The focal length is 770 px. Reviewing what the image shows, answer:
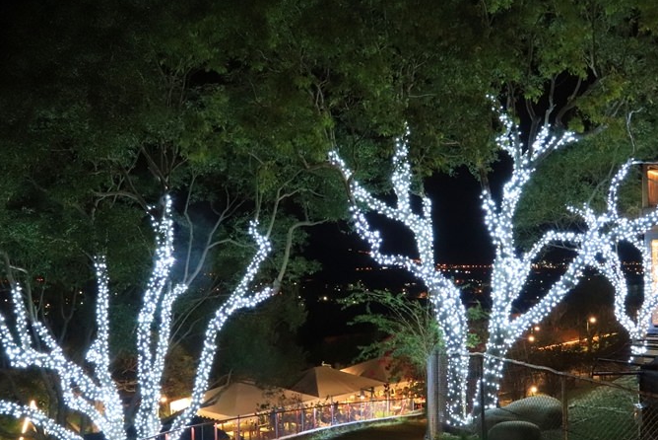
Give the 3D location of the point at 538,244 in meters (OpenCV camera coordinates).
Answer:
(4.33, 0.50, 16.13)

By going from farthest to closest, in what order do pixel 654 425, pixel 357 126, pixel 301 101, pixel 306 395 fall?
pixel 306 395 > pixel 357 126 > pixel 301 101 > pixel 654 425

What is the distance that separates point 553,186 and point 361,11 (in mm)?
8280

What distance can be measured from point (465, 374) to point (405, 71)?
5.29m

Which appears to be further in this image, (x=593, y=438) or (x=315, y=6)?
(x=315, y=6)

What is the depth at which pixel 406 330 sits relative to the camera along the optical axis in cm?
1867

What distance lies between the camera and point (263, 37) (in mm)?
12294

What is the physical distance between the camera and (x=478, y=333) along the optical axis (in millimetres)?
20975

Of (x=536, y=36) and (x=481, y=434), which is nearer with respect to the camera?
(x=481, y=434)

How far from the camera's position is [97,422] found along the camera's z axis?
15.7 m

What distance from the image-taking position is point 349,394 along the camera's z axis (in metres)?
27.5

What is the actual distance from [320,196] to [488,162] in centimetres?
391

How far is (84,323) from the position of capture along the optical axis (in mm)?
19858

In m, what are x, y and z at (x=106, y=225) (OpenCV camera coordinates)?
(-4.03, 0.10, 13.95)

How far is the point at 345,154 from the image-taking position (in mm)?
15149

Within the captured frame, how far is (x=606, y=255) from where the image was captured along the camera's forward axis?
59.9 ft

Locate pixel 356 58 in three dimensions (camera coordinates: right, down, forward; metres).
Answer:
(0.41, -2.48, 12.05)

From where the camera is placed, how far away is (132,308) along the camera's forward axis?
18351 millimetres

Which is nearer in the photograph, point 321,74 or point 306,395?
point 321,74

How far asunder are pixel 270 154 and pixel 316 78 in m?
2.07

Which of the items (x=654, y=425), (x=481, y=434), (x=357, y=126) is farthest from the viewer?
(x=357, y=126)

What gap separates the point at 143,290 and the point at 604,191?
11168 mm

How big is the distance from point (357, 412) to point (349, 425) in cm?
136
